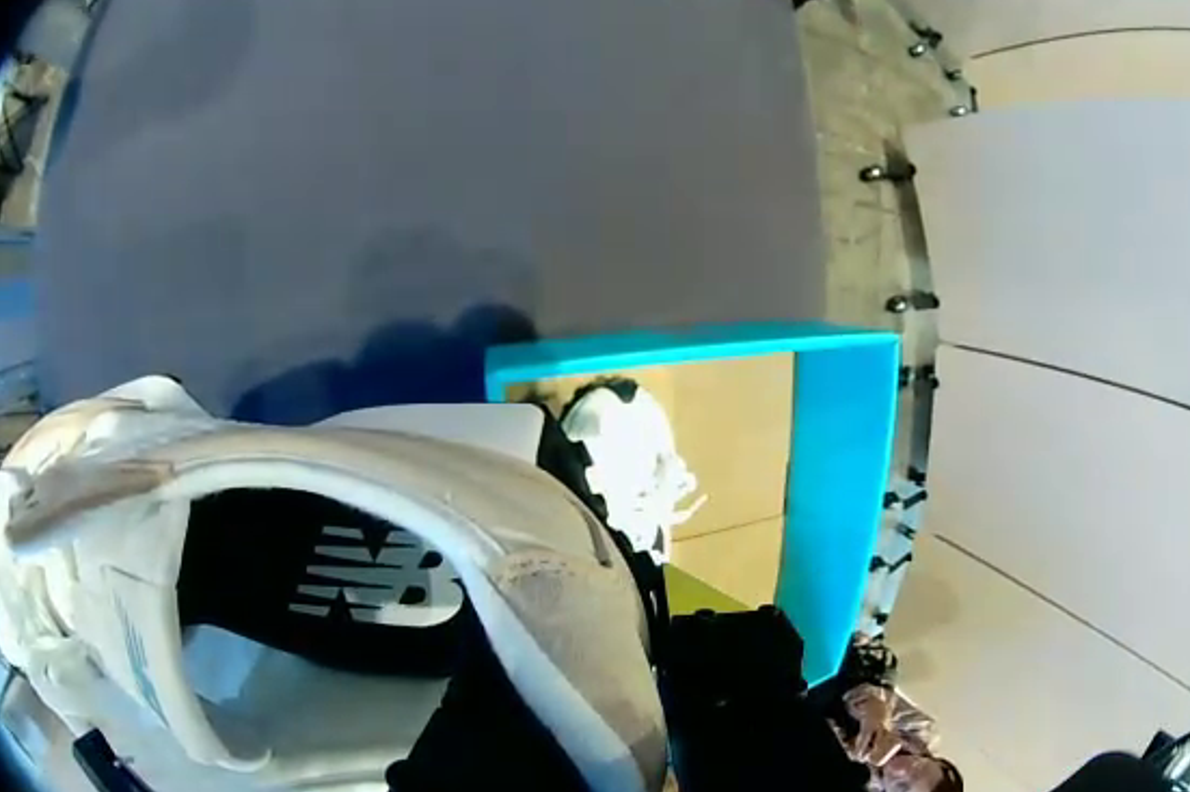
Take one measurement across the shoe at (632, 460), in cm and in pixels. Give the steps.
Actual span ~ 13.3 cm
Edge pixels: (596, 384), (671, 542)
Span in the image = sqrt((671 - 596)**2 + (542 - 384)**2) = 175 px
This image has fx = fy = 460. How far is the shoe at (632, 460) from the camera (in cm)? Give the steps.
Depth = focal length * actual span / span in the image = 460 * 13.3 / 175 = 35.0 cm
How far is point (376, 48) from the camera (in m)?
0.26
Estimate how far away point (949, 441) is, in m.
1.48
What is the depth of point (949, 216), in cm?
121.1
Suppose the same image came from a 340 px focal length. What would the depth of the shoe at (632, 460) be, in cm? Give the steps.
Depth = focal length * actual span / span in the image = 340 * 13.3 / 175 = 25.8 cm
